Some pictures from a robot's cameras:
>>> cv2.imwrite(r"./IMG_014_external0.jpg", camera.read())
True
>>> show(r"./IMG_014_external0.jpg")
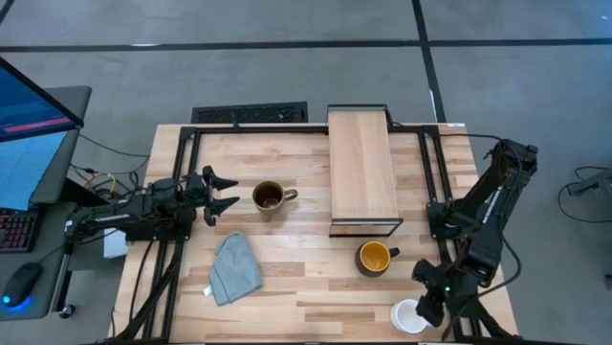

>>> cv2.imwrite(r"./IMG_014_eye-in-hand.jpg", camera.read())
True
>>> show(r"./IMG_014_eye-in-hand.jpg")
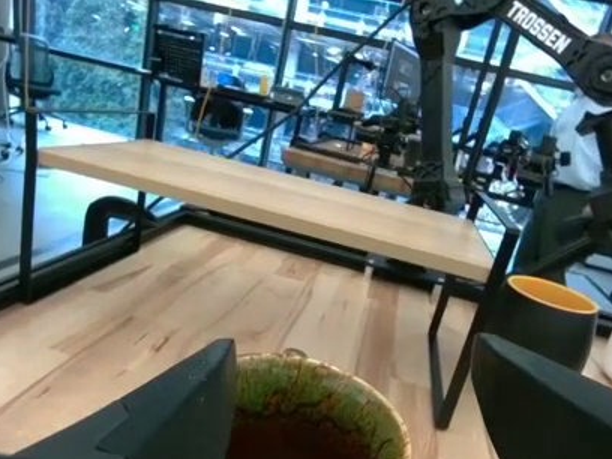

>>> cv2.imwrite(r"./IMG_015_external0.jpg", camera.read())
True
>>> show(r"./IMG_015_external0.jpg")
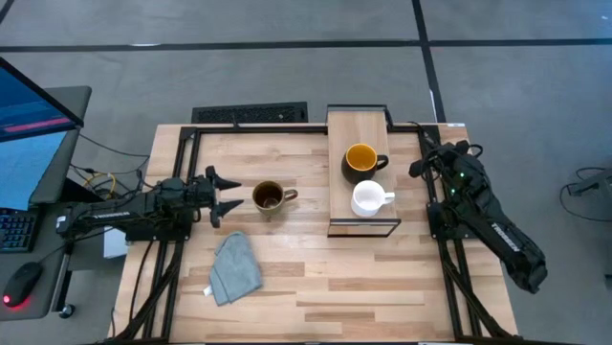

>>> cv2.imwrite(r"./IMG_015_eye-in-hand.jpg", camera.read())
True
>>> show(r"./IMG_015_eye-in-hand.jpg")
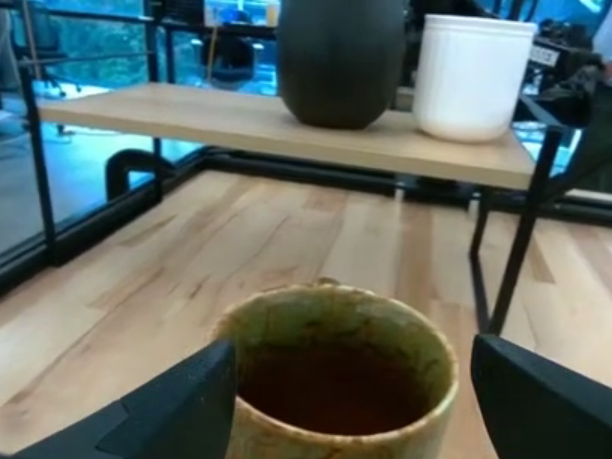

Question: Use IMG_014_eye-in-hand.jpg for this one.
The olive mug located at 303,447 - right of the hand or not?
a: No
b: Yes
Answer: a: No

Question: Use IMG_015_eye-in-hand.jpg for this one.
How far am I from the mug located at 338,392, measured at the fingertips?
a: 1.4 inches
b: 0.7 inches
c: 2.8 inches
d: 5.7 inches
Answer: d: 5.7 inches

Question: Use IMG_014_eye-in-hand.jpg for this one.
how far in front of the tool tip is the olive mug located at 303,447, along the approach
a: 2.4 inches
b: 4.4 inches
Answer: b: 4.4 inches

